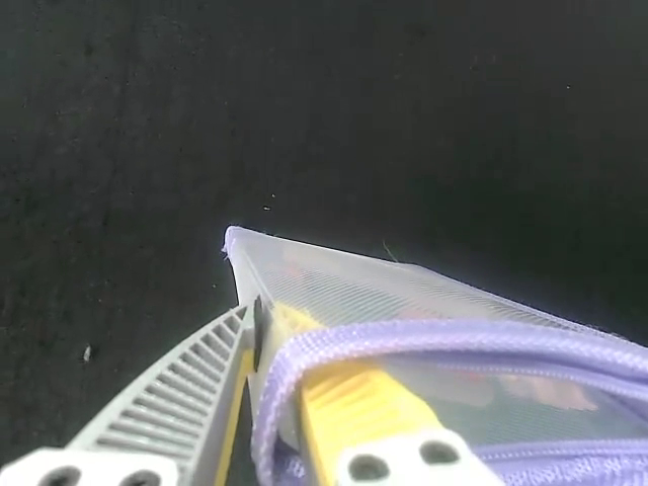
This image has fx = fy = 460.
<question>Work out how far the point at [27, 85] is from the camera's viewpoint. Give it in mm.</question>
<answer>285 millimetres</answer>
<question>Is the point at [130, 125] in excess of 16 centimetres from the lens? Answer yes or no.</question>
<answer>Yes</answer>
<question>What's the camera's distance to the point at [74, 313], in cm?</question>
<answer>27.7 centimetres</answer>
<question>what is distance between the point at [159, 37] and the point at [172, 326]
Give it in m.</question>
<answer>0.184 metres</answer>
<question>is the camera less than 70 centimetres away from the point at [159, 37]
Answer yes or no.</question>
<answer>Yes</answer>
